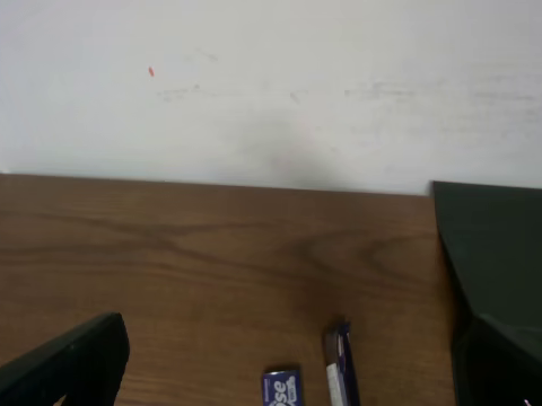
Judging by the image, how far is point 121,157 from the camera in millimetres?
589

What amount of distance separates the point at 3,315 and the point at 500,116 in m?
0.659

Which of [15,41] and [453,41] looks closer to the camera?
[453,41]

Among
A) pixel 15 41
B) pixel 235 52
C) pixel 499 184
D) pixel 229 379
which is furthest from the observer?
pixel 499 184

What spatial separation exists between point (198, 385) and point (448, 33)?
455 millimetres

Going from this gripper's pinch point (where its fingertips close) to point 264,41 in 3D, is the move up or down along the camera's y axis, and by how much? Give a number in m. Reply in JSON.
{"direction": "up", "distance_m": 0.214}

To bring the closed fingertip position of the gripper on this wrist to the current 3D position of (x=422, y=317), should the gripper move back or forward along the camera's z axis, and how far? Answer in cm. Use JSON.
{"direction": "forward", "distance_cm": 31.3}

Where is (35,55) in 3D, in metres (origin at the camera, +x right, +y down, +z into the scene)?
(-0.292, -0.183, 0.470)

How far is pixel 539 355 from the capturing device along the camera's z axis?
67mm

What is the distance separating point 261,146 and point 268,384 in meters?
0.309

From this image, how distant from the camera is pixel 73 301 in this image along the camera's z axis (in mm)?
469

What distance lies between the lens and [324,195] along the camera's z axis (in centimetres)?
53.2

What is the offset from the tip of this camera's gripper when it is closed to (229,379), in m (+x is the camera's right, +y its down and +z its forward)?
(-0.048, 0.155, 0.297)

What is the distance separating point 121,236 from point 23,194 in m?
0.202

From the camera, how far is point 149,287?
1.542 ft

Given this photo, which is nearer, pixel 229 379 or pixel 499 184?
pixel 229 379

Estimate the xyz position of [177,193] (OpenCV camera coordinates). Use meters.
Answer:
(-0.139, -0.014, 0.563)

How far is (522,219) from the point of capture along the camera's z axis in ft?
1.525

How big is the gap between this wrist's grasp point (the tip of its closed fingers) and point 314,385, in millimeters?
327

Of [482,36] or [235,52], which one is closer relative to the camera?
[482,36]

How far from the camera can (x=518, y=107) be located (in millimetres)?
419

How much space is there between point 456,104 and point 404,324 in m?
0.268

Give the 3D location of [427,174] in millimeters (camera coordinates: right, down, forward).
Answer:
(228, -42, 519)

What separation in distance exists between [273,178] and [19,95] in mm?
373

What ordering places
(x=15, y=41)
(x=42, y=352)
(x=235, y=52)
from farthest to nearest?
(x=15, y=41) > (x=235, y=52) > (x=42, y=352)

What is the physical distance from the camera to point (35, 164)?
24.95 inches

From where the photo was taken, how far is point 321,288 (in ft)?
1.458
